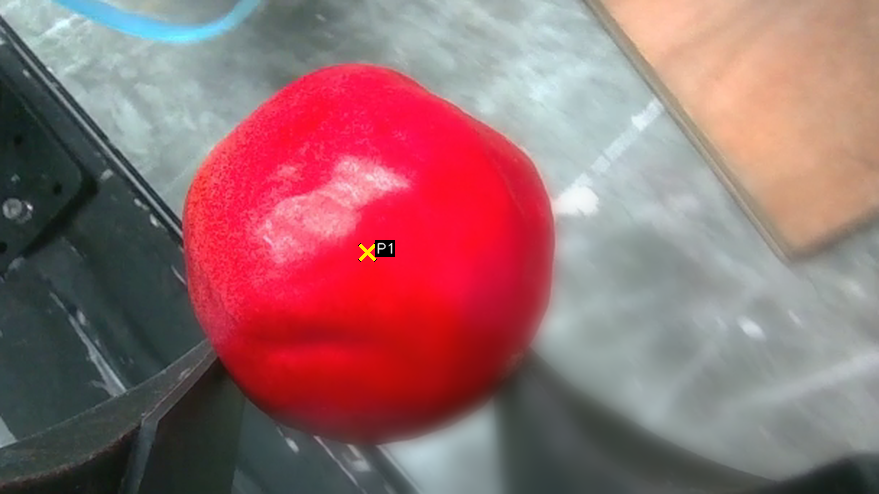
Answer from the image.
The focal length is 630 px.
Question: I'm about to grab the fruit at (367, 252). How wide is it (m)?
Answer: 0.069 meters

